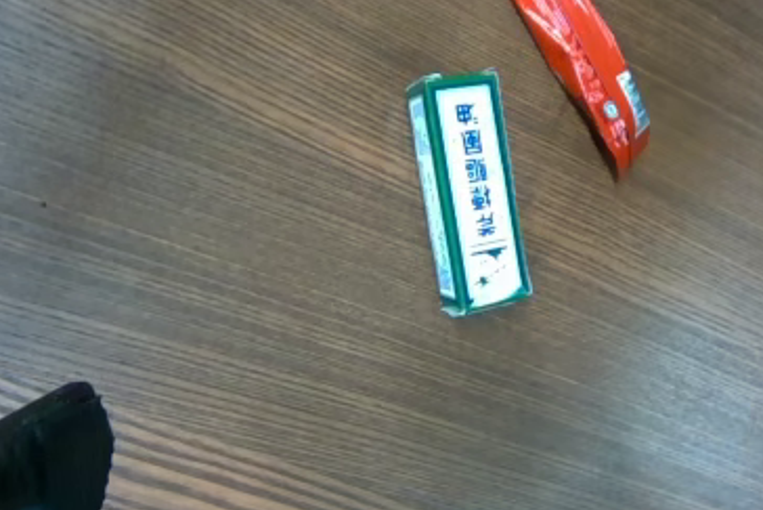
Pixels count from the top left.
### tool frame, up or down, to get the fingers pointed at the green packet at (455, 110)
Down.

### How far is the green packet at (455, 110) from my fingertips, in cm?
Approximately 18.6 centimetres.

